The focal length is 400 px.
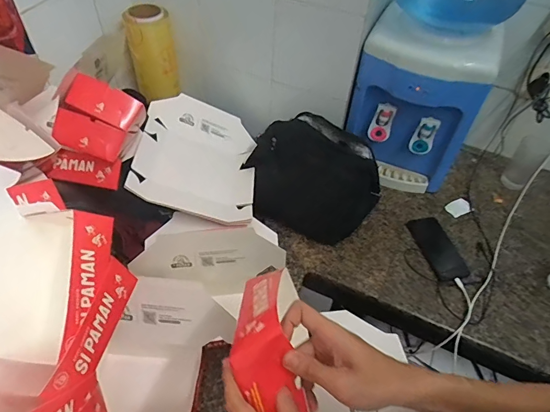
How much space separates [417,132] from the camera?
0.910 meters

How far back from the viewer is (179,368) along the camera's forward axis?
704 millimetres

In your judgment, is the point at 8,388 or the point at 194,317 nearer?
the point at 8,388

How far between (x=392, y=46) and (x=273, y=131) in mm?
323

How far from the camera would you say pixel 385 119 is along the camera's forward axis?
932mm

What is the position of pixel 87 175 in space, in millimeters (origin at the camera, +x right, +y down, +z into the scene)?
(-360, -58, 761)

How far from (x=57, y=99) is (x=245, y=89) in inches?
19.97

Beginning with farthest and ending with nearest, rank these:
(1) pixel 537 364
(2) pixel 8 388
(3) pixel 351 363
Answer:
1. (1) pixel 537 364
2. (2) pixel 8 388
3. (3) pixel 351 363

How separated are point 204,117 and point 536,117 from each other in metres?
0.783

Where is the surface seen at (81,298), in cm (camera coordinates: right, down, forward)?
(-22.6, 10.9, 46.4)

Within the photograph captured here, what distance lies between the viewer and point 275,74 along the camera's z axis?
3.302 feet

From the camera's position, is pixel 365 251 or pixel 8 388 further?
pixel 365 251

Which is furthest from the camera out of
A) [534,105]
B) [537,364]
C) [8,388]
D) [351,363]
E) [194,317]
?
[534,105]

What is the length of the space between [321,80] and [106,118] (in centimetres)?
50.0

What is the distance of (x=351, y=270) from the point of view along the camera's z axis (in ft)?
2.838

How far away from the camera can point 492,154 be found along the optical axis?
109.8 cm

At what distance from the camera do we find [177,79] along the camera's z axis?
1066mm

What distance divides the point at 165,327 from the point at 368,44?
696 mm

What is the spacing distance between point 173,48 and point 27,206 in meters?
0.629

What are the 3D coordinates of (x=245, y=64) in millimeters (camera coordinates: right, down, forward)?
(-75, -366, 1027)

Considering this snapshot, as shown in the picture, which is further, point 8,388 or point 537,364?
point 537,364

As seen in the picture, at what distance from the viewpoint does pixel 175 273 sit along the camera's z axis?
2.431 ft

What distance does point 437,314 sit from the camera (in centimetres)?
80.3
